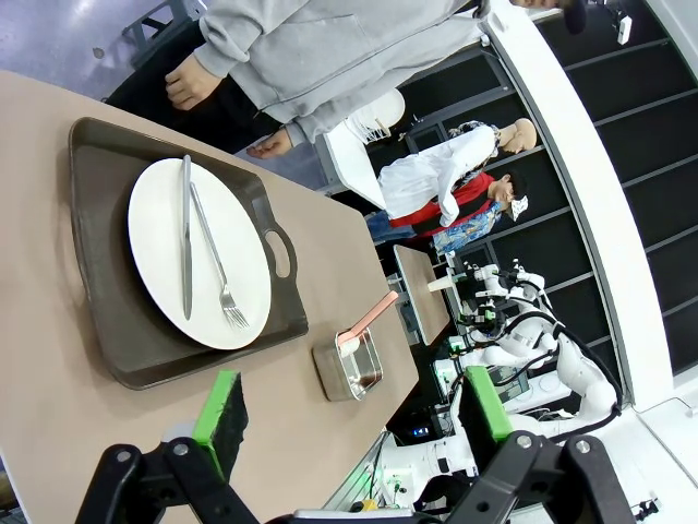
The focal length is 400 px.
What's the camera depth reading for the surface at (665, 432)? roughly 2.74 metres
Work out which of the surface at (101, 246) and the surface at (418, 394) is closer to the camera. the surface at (101, 246)
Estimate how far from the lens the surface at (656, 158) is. roughly 3.33 metres
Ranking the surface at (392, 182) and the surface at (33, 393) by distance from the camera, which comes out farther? the surface at (392, 182)
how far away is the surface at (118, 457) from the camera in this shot roughly 0.08 metres
